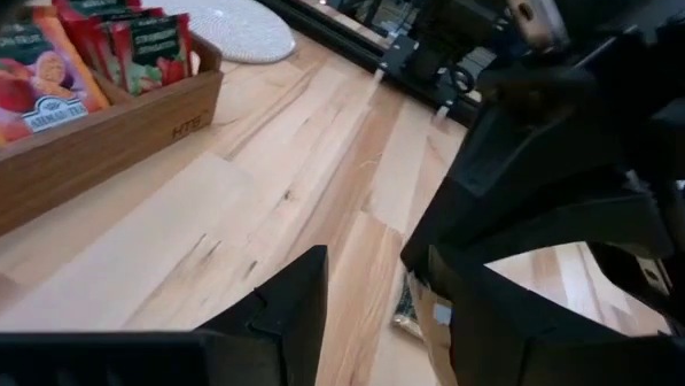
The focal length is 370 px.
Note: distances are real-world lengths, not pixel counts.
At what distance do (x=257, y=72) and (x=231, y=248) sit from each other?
24.3 cm

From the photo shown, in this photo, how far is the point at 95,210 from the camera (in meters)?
0.221

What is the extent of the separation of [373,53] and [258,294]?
0.557 metres

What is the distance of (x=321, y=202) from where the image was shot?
0.309 meters

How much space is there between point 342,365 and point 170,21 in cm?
25.4

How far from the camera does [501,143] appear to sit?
0.443 ft

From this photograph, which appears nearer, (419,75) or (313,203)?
(313,203)

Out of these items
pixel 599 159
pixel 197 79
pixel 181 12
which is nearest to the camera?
pixel 599 159

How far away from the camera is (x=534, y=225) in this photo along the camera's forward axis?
0.123 metres

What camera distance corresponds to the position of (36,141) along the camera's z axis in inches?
7.17

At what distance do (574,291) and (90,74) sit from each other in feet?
1.470

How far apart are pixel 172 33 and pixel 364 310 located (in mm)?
234

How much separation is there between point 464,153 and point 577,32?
52 mm

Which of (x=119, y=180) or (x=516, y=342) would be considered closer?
(x=516, y=342)

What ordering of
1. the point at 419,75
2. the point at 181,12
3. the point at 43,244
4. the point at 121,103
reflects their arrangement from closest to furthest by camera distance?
the point at 43,244 < the point at 121,103 < the point at 181,12 < the point at 419,75

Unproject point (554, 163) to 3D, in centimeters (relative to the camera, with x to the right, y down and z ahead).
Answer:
(6.5, -0.9, 11.3)

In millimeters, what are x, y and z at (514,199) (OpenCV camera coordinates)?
(56, 2, 120)

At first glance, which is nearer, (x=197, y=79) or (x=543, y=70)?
(x=543, y=70)

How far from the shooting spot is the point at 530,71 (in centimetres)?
11.6

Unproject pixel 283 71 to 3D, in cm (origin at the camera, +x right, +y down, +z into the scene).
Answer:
(-6.9, -14.3, 44.3)

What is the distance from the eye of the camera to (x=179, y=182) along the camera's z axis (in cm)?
26.2

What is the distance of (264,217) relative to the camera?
0.892 feet

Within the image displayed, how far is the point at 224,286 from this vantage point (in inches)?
8.70
